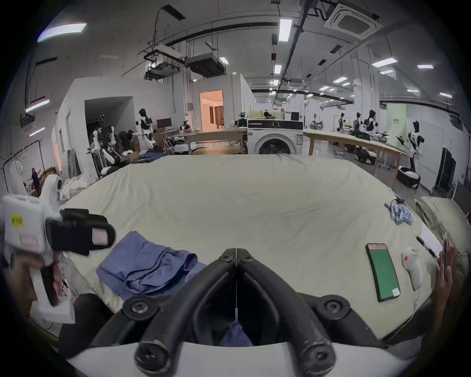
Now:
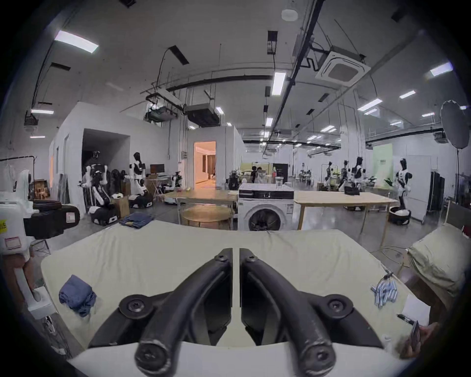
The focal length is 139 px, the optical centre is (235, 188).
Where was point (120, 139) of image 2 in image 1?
[122, 102]
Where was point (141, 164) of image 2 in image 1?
[147, 119]
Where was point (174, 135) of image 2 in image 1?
[178, 88]
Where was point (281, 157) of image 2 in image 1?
[292, 107]
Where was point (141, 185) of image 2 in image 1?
[150, 139]
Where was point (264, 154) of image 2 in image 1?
[274, 104]
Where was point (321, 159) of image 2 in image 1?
[334, 112]
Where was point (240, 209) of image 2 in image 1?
[249, 140]
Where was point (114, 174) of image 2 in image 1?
[121, 136]
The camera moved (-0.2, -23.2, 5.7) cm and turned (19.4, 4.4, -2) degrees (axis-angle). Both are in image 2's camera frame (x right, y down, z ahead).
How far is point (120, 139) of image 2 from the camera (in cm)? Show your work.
Match in image 1: (122, 102)
Lens distortion: too large to triangulate
Depth by eye ≈ 395.1 cm
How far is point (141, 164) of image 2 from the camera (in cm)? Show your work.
Match in image 1: (147, 119)
Lens distortion: too large to triangulate
Depth by eye ≈ 331.3 cm
